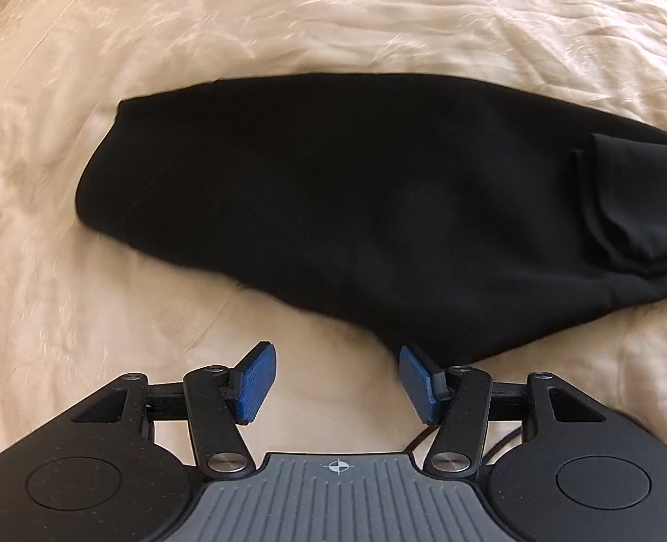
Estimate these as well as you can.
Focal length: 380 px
Query: What's farther from the viewpoint: the spot at pixel (x=650, y=348) or the cream bed cover at pixel (x=341, y=2)?
Result: cream bed cover at pixel (x=341, y=2)
Query: What's farther from the viewpoint: the spot at pixel (x=355, y=461) or the spot at pixel (x=189, y=258)?
Result: spot at pixel (x=189, y=258)
Query: What's farther from the viewpoint: the spot at pixel (x=472, y=448) or the black pants at pixel (x=367, y=209)?
Result: black pants at pixel (x=367, y=209)
Query: What's farther from the viewpoint: the spot at pixel (x=229, y=419) or the spot at pixel (x=526, y=368)?
Result: spot at pixel (x=526, y=368)
Query: From the spot at pixel (x=189, y=258), how far is the black pants at pixel (x=367, y=209)? Measure in millimetres. Leave out the unit.
Result: 123
Query: What is the distance between the camera and the spot at pixel (x=424, y=340)? Measure in millimetres. Leave out the unit.
Result: 202
